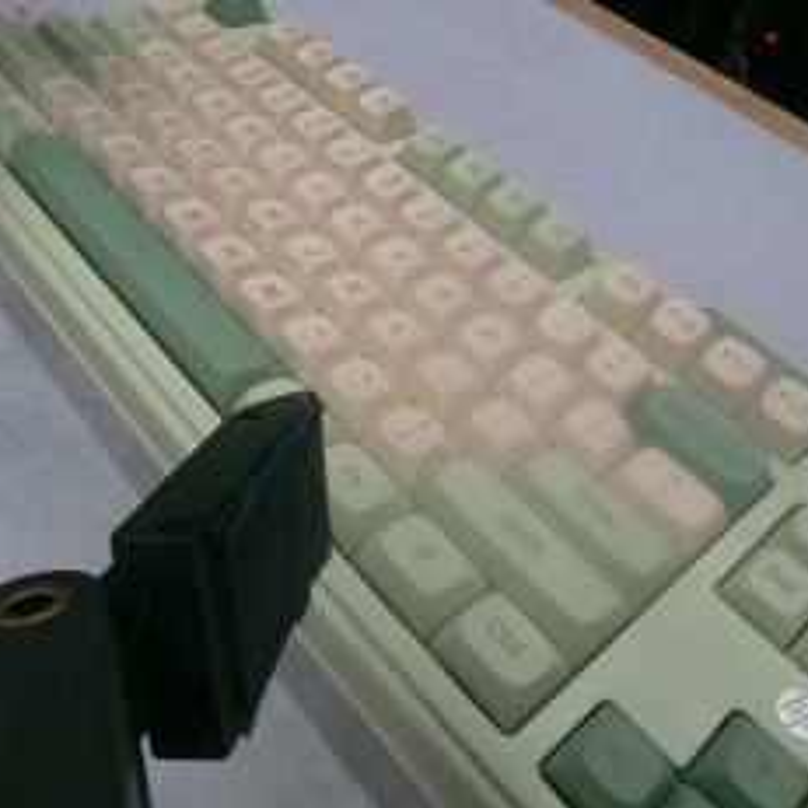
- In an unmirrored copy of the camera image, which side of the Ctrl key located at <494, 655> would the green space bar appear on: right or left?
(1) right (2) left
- (2) left
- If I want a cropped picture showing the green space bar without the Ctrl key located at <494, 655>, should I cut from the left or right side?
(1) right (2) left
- (1) right
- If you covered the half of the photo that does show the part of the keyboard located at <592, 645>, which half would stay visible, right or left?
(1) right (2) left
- (2) left
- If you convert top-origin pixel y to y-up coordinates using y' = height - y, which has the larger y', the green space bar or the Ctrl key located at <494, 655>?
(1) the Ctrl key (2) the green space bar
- (2) the green space bar
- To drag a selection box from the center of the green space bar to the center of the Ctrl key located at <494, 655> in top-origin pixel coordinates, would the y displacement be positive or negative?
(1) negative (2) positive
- (2) positive
